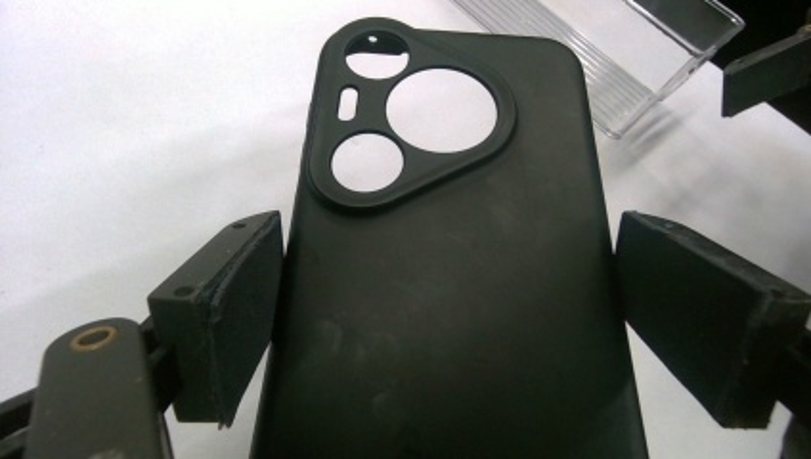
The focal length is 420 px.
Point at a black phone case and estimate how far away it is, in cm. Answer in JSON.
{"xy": [452, 356], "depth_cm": 7.8}
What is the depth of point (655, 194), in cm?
27.4
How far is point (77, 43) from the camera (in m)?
0.203
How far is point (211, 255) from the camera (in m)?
0.074
